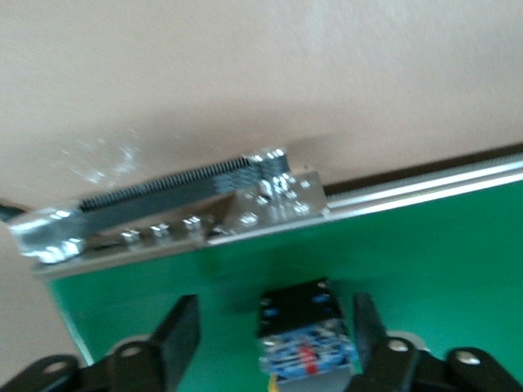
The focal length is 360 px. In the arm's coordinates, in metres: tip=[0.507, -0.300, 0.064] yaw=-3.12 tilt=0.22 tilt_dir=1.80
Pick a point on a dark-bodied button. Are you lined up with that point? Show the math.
Dark-bodied button: at (300, 332)
Where the gripper would land: (277, 309)
Error right in the picture ≈ 0.010 m
Error up in the picture ≈ 0.006 m, ignoring height (the point only appears below the landing spot because of the viewpoint)
Picture right, in the arm's axes = (cos(yaw), sin(yaw)) = (cos(-3.12), sin(-3.12)) = (-1.000, -0.022)
Picture up, in the arm's axes = (-sin(yaw), cos(yaw)) = (0.022, -1.000)
Move = error right × picture right + error up × picture up = 0.010 × (-1.000, -0.022) + 0.006 × (0.022, -1.000) = (-0.010, -0.006) m
Goal = tip + move = (0.507, -0.300) + (-0.010, -0.006) = (0.497, -0.306) m
Length of the move = √((-0.010)² + (-0.006)²) = 0.012 m
Lined up (within 0.02 m)? 0.012 < 0.02, so yes
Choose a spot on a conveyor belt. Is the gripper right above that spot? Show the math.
Conveyor belt: at (464, 253)
Where the gripper would land: (277, 309)
Error right in the picture ≈ 0.087 m
Error up in the picture ≈ 0.022 m
Picture right, in the arm's axes = (cos(yaw), sin(yaw)) = (cos(-3.12), sin(-3.12)) = (-1.000, -0.022)
Picture up, in the arm's axes = (-sin(yaw), cos(yaw)) = (0.022, -1.000)
Move = error right × picture right + error up × picture up = 0.087 × (-1.000, -0.022) + 0.022 × (0.022, -1.000) = (-0.087, -0.024) m
Goal = tip + move = (0.507, -0.300) + (-0.087, -0.024) = (0.420, -0.324) m
Length of the move = √((-0.087)² + (-0.024)²) = 0.090 m
Lined up (within 0.02 m)? 0.090 ≥ 0.02, so no
